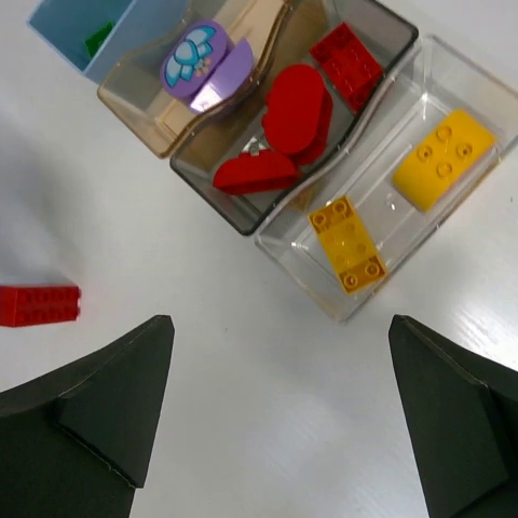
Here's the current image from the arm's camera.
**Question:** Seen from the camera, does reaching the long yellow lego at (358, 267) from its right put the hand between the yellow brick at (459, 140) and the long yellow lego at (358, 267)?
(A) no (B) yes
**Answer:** (B)

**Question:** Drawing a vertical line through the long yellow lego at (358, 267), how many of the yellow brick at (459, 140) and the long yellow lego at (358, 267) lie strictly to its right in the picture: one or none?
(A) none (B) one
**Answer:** (B)

